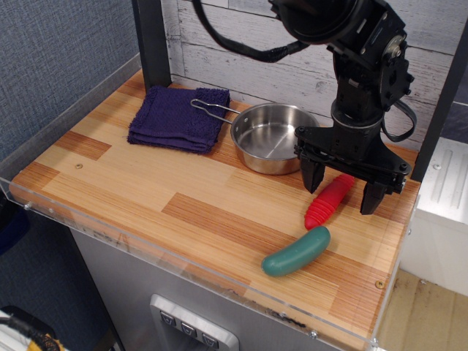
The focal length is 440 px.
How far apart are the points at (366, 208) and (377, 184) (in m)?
0.04
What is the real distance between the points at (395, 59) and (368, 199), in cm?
14.2
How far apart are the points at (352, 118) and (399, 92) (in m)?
0.04
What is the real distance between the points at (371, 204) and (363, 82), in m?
0.13
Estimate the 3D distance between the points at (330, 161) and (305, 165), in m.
0.02
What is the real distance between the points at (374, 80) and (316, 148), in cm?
9.9
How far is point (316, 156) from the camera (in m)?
0.40
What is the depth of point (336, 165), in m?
0.40
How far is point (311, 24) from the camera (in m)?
0.23
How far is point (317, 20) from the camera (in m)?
0.22
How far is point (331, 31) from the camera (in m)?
0.23
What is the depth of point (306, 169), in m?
0.41
